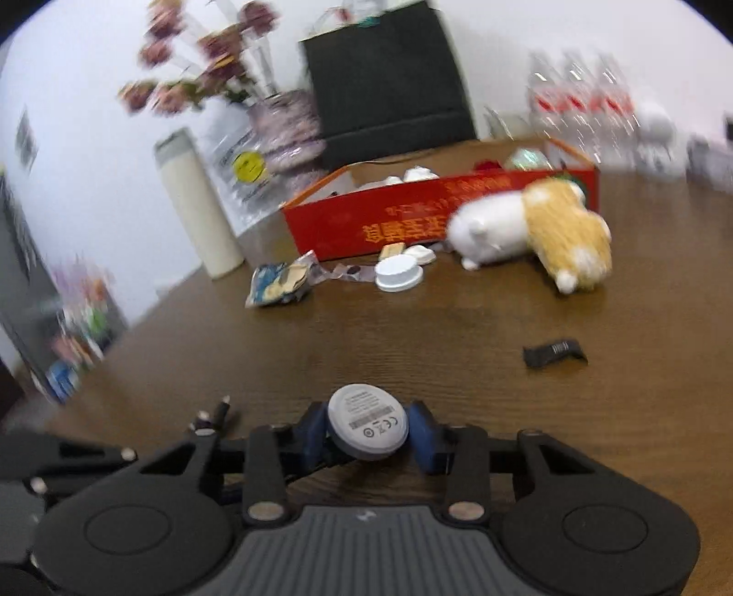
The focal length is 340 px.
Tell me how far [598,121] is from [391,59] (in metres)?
0.357

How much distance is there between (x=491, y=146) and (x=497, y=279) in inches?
11.81

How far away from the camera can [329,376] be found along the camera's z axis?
8.68 inches

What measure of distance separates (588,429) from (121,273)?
1.702m

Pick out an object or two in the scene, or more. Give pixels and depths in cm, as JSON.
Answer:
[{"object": "black clip", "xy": [555, 353], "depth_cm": 16.9}, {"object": "round grey charger puck", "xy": [367, 420], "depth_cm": 13.0}]

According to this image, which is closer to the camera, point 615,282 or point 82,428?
point 615,282

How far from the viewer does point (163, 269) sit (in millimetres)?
1116

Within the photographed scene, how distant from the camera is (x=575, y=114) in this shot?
398 millimetres

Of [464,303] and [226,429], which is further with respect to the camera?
[464,303]

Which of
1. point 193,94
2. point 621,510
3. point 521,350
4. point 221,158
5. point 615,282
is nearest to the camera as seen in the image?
point 621,510

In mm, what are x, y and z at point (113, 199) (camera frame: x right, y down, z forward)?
(-985, -509, 968)

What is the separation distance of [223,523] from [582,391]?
171mm

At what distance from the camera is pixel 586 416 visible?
13.9 cm

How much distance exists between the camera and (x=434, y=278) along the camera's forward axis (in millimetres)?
284

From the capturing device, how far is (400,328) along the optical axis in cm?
24.0

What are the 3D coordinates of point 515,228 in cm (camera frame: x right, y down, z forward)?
(11.2, -7.9, 23.4)

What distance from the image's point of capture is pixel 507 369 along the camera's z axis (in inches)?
7.14

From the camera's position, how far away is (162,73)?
1.945 ft
